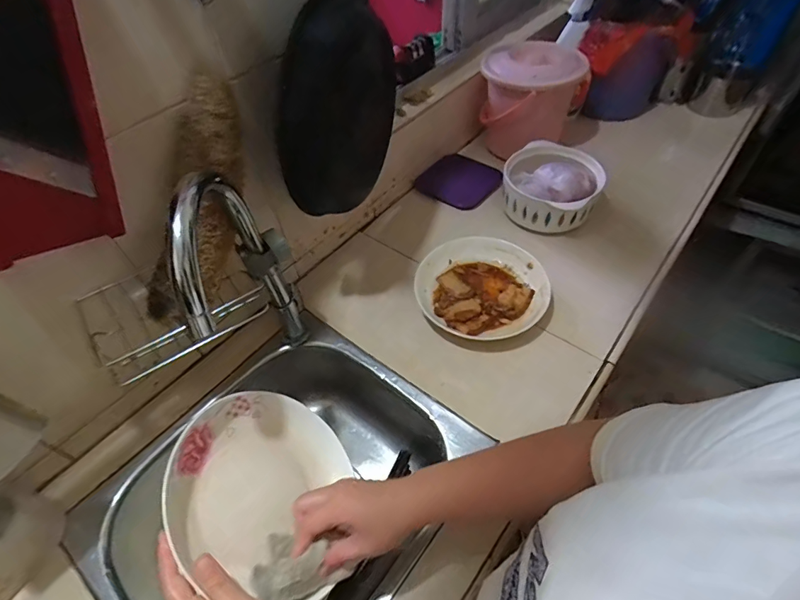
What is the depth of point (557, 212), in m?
0.752
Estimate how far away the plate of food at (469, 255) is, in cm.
69.4
